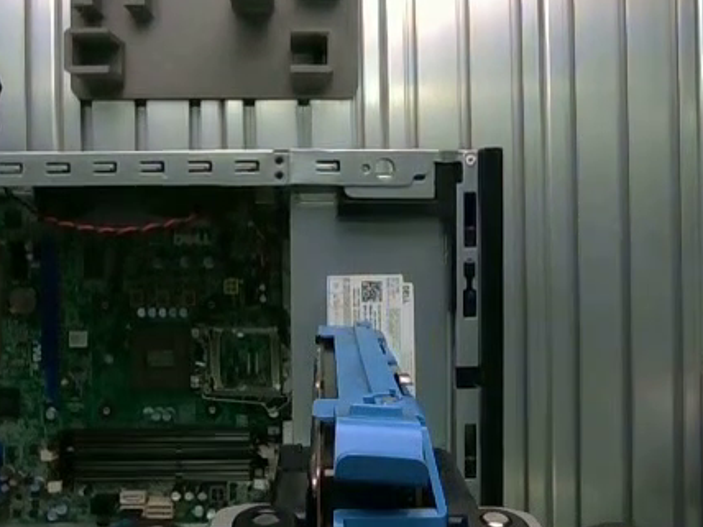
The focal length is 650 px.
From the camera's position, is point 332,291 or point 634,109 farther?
point 634,109

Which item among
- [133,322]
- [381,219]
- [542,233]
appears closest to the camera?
[381,219]

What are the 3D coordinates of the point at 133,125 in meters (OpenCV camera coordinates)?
(-0.160, -0.101, 0.464)

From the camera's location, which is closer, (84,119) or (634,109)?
(84,119)

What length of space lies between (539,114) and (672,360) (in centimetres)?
21.2

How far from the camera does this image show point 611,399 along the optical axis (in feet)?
1.651

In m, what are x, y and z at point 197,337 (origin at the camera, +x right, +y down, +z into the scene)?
(-0.108, 0.052, 0.456)

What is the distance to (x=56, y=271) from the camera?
1.462 feet

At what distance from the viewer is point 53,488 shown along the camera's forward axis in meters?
0.440

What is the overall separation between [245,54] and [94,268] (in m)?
0.187

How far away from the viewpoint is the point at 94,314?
1.483 feet

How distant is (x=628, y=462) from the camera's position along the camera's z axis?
0.507m

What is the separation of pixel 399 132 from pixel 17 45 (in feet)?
0.947

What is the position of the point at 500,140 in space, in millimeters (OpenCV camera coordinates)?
(110, -92, 486)

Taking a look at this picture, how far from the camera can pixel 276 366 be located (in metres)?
0.456

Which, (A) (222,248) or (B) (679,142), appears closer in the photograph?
(A) (222,248)

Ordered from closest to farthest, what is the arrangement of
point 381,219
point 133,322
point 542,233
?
point 381,219 → point 133,322 → point 542,233

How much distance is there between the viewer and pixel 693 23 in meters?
0.492

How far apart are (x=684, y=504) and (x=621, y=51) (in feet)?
1.138

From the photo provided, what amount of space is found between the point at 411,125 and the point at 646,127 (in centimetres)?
17.9

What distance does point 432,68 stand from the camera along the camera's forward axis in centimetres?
47.9

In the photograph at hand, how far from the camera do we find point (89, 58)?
0.431 m

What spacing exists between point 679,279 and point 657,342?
0.050m
